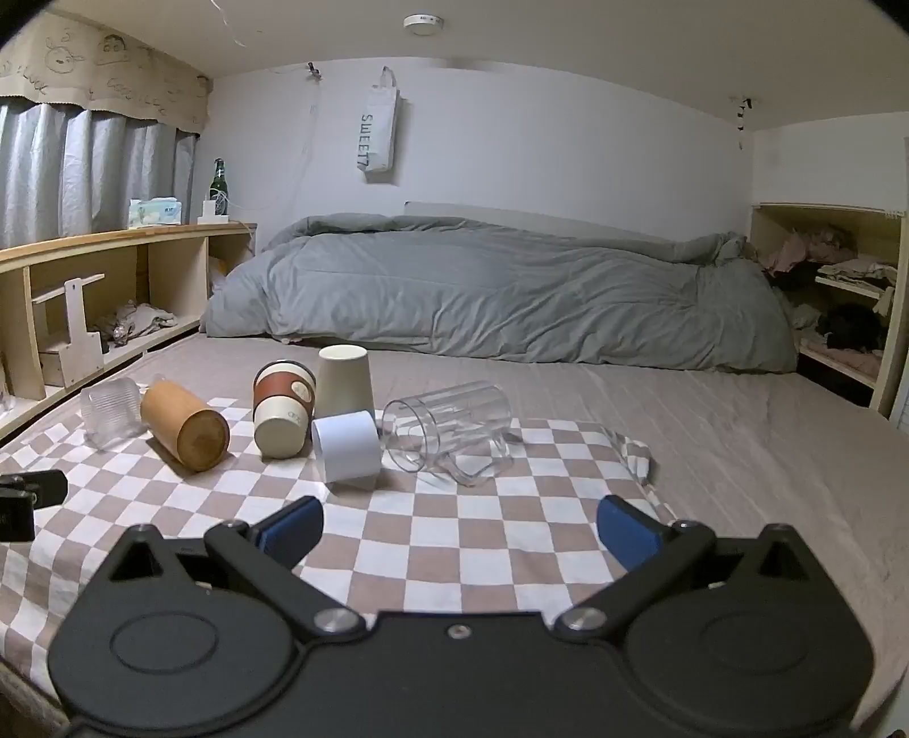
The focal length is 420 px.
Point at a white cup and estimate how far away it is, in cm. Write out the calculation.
Location: (345, 385)
Opposite edges: (317, 382), (370, 378)
Apparent span = sqrt((370 - 317)**2 + (382 - 378)**2) = 53 px
True span ~ 5.9 cm
Distance = focal length * true span / apparent span = 420 * 5.9 / 53 = 46.8 cm
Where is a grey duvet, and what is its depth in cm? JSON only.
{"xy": [433, 285], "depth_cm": 110.5}
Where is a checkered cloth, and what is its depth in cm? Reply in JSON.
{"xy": [424, 541], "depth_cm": 32.9}
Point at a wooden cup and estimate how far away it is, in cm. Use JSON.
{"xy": [194, 431], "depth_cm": 36.2}
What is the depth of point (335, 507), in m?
0.357
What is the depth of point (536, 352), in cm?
110.2
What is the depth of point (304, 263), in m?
1.084
